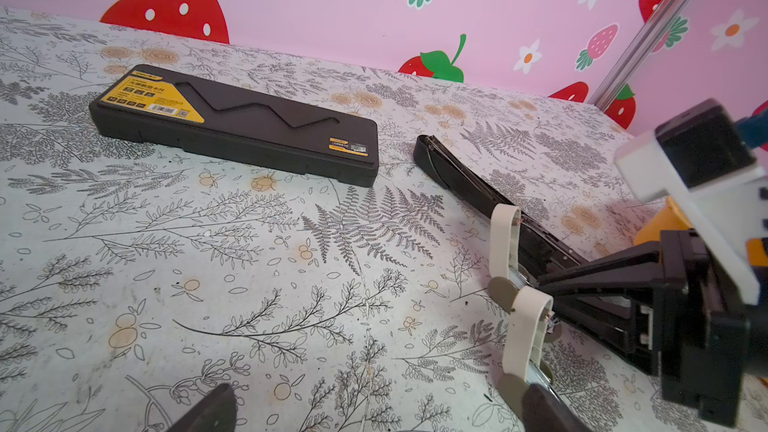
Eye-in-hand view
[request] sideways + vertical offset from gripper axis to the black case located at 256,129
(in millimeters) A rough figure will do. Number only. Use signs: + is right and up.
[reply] [-114, +36]
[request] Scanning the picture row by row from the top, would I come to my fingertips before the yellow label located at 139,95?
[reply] no
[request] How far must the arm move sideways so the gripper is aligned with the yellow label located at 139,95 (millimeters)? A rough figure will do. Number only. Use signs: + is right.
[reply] -213
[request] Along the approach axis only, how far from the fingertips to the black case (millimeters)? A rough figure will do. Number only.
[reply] 232
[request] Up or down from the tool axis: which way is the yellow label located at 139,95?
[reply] up
